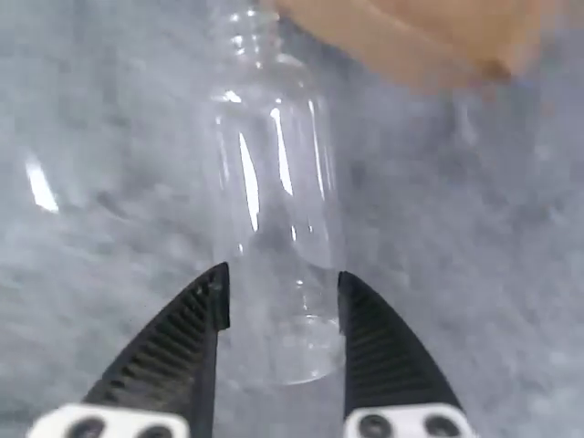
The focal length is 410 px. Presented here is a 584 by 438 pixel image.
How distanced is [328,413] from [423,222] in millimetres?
89

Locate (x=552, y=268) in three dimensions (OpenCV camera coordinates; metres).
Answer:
(0.098, 0.019, 0.160)

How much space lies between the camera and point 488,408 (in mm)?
177

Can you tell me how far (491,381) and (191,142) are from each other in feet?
0.507

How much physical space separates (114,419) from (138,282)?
0.085 m

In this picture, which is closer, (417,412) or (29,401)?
(417,412)

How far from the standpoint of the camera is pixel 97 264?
14.9 centimetres

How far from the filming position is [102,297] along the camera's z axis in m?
0.153

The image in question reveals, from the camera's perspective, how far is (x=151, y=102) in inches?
5.33

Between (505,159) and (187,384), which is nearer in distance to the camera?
(187,384)

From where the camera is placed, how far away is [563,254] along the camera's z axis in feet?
0.520

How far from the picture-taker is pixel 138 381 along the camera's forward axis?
0.087 m

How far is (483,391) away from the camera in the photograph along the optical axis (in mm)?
175

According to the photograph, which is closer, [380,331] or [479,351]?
[380,331]

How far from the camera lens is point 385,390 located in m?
0.087

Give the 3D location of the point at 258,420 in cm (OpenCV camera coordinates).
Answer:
(-1.7, 8.3, 17.0)

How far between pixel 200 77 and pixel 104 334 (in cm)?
10.2

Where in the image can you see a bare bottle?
(274, 182)
